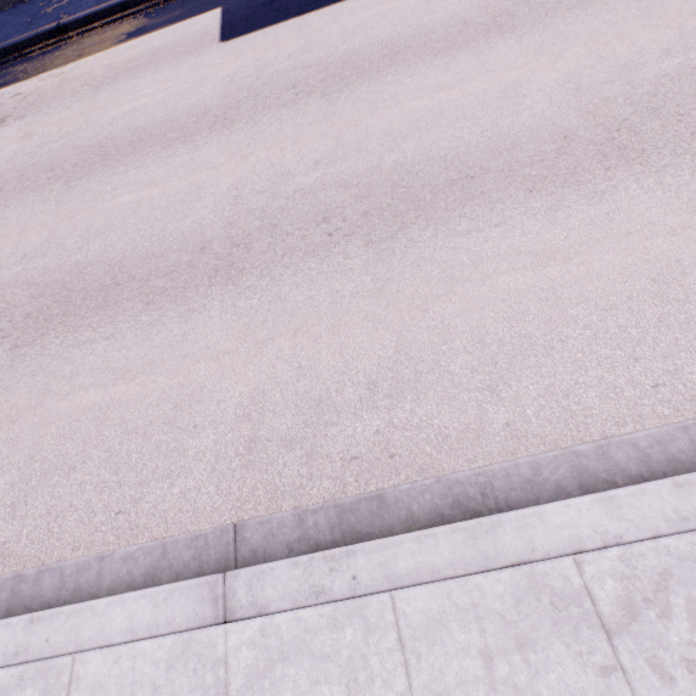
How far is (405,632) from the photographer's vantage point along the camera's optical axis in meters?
2.57

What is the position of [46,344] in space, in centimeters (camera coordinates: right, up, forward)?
(-403, 3, 506)

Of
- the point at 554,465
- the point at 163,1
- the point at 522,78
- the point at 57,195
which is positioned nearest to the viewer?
the point at 554,465

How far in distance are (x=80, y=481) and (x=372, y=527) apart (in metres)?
3.09

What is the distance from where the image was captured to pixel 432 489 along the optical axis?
319cm

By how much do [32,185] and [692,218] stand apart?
1033cm

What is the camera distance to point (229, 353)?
440 centimetres

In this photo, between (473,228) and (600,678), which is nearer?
(600,678)

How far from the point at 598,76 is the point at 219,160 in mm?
5714

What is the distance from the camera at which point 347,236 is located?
500cm

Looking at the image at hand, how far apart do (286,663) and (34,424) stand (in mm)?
3946

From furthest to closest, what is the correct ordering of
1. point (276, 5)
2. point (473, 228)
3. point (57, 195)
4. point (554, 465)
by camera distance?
1. point (276, 5)
2. point (57, 195)
3. point (473, 228)
4. point (554, 465)

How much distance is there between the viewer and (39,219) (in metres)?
6.71

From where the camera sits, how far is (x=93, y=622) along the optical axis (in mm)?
2927

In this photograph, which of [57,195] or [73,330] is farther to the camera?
[57,195]

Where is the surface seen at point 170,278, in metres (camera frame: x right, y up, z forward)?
(-2.43, 0.95, 5.25)

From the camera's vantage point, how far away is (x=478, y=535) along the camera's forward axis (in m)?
2.77

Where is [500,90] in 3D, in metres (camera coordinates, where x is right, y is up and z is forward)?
(2.23, 3.77, 5.93)

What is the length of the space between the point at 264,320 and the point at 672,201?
459cm

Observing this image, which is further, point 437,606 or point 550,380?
point 550,380

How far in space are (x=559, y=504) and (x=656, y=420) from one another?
3.96 feet

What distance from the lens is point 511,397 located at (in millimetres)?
3538

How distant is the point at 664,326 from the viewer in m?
3.61
